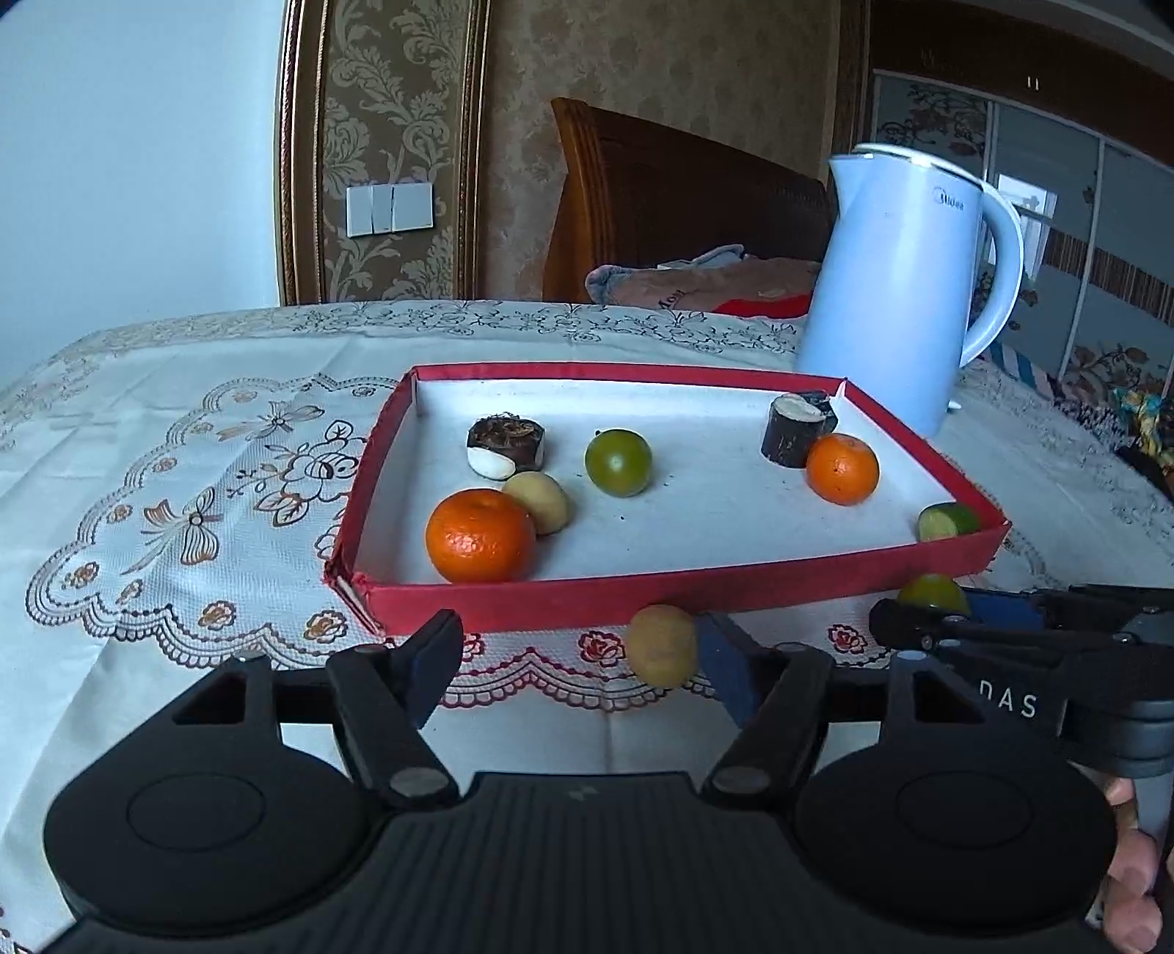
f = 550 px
**Assuming the green fruit seen at (617, 459) and the tan round fruit seen at (662, 641) were identical in real size, which would cover fewer pixels, the green fruit seen at (617, 459) or the tan round fruit seen at (662, 641)?**
The green fruit.

**Towing the tan round fruit seen at (662, 641) and the green fruit seen at (617, 459) away from the lens together, is the green fruit seen at (617, 459) the trailing one?**
No.

**If a laser pointer's dot moved from the pale blue electric kettle to the green fruit seen at (617, 459) on a screen displaying this picture, would it travel right or left?**
Left.

**Camera's view: is leftward or rightward the way to push the tan round fruit seen at (662, 641) so it ends up touching the pale blue electric kettle?**
Rightward.

